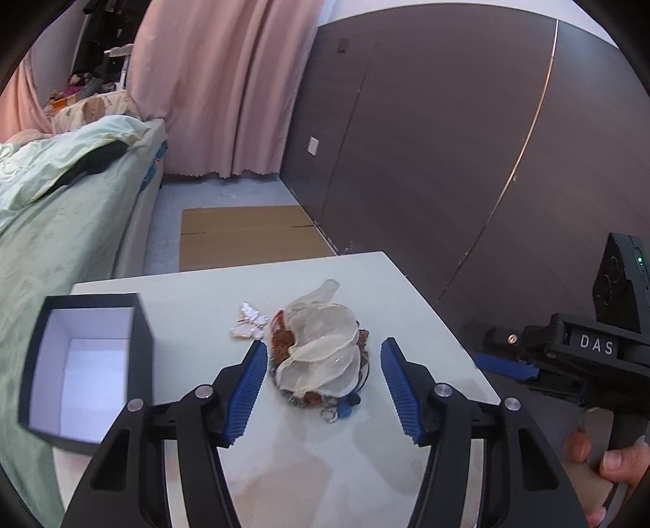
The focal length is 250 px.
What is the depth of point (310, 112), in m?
1.220
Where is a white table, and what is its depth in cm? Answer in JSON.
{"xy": [366, 467], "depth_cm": 15.6}
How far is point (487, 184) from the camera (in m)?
0.509
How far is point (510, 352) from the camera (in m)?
0.120
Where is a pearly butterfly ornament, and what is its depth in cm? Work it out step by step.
Pixel: (250, 323)
Edges: (238, 319), (264, 329)
Apparent span = √((264 - 238)² + (329 - 319)²) = 28 px
True span ≈ 2.7 cm
Depth = focal length · true span / apparent span = 250 · 2.7 / 28 = 24.1 cm
